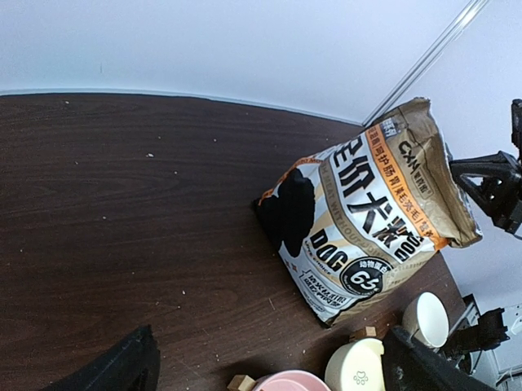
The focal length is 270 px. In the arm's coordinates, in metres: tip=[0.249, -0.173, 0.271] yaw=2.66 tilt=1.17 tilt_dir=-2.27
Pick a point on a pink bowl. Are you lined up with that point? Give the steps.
Pink bowl: at (287, 380)
Spot straight below the gripper: (173, 371)
Error right in the image ≈ 0.138 m
Error up in the image ≈ -0.001 m
Image right, in the arm's axes = (cos(yaw), sin(yaw)) = (cos(2.66), sin(2.66)) = (-0.886, 0.463)
Image up, in the arm's axes = (-sin(yaw), cos(yaw)) = (-0.463, -0.886)
Move = error right · image right + error up · image up = 0.138 · (-0.886, 0.463) + (-0.001) · (-0.463, -0.886) = (-0.122, 0.065) m
New position = tip + move = (0.249, -0.173) + (-0.122, 0.065) = (0.127, -0.108) m
Length of the move = √((-0.122)² + 0.065²) = 0.138 m
Lined up (within 0.02 m)? 0.138 ≥ 0.02, so no
